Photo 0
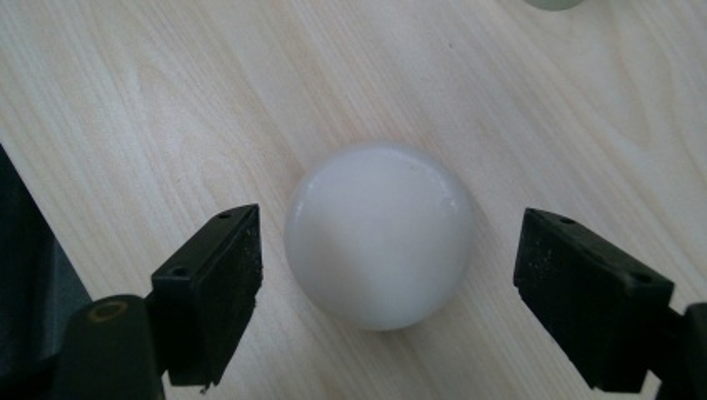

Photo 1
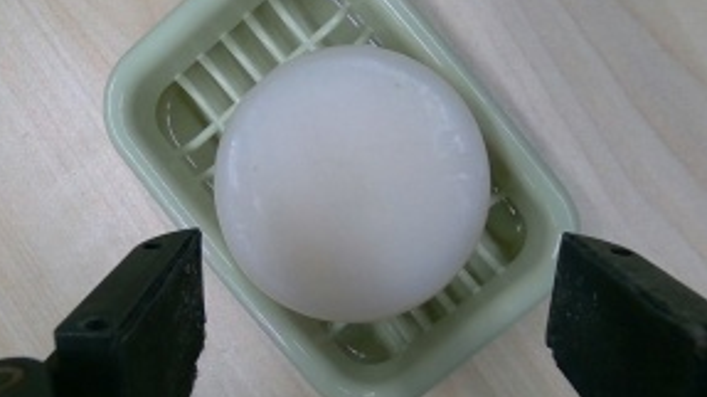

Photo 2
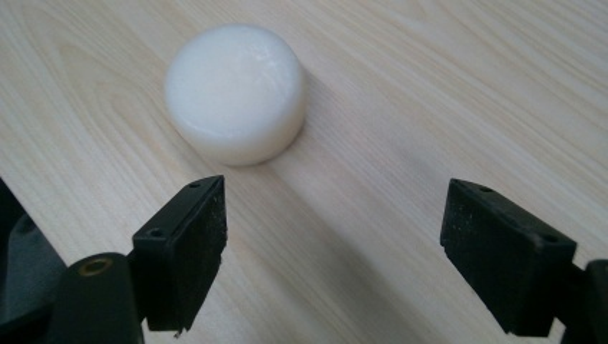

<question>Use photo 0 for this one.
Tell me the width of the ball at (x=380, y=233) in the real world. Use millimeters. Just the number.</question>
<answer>62</answer>
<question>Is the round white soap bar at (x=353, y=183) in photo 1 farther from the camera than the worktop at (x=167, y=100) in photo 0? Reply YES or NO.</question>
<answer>NO</answer>
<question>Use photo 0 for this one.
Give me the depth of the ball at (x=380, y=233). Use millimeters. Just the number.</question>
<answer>119</answer>
